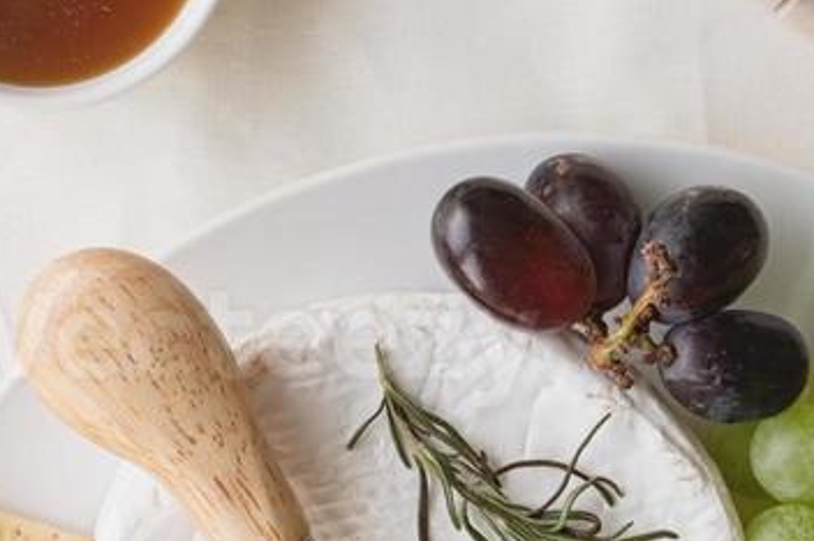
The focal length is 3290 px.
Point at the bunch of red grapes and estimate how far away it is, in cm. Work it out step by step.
Location: (627, 278)
Opposite edges: (447, 195), (808, 366)
Apparent span = √((808 - 447)² + (366 - 195)²) = 399 px
True span ≈ 7.1 cm
Distance = focal length · true span / apparent span = 3290 · 7.1 / 399 = 58.5 cm
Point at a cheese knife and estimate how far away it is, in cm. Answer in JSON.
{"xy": [248, 521], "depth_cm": 57.1}
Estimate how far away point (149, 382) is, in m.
0.569
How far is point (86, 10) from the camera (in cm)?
62.7
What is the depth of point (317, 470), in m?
0.595
